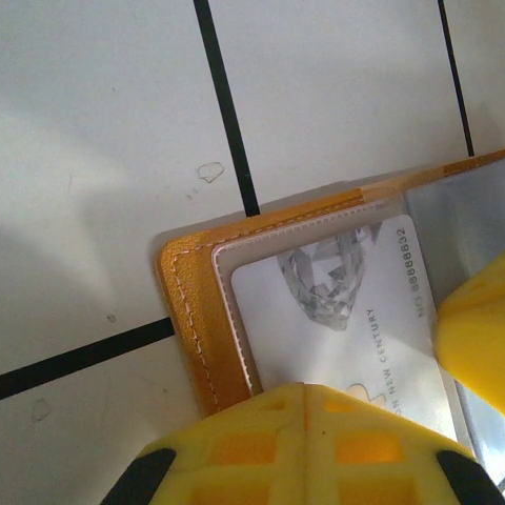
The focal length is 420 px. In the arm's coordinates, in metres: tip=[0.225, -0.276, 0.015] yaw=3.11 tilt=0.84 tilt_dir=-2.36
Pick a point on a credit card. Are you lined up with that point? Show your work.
Credit card: pixel (369, 337)
Spot straight below the gripper: (280, 399)
Error right in the picture: about 0.022 m
Error up in the picture: about 0.015 m
Picture right, in the arm's axes = (cos(yaw), sin(yaw)) = (cos(3.11), sin(3.11)) = (-1.000, 0.032)
Picture up, in the arm's axes = (-sin(yaw), cos(yaw)) = (-0.032, -1.000)
Move = error right * picture right + error up * picture up = 0.022 * (-1.000, 0.032) + 0.015 * (-0.032, -1.000) = (-0.022, -0.014) m
New position = tip + move = (0.225, -0.276) + (-0.022, -0.014) = (0.203, -0.290) m
Length of the move = sqrt((-0.022)^2 + (-0.014)^2) = 0.026 m
Lined up (within 0.02 m)? 0.026 >= 0.02, so no
